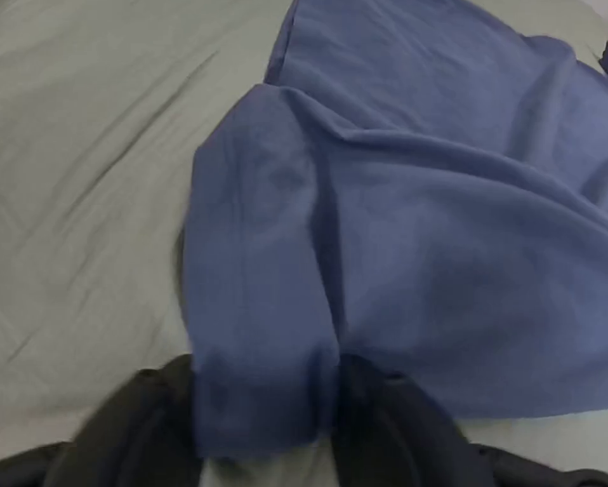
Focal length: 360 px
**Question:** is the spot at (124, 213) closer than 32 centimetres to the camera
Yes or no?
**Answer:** Yes

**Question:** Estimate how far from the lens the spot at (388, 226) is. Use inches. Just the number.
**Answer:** 6.7

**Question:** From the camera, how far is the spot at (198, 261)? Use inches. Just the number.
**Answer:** 5.4

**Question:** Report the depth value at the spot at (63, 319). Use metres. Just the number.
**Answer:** 0.107

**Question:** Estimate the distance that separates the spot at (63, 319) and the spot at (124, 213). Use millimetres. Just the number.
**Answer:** 48

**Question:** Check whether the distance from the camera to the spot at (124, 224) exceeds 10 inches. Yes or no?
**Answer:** No

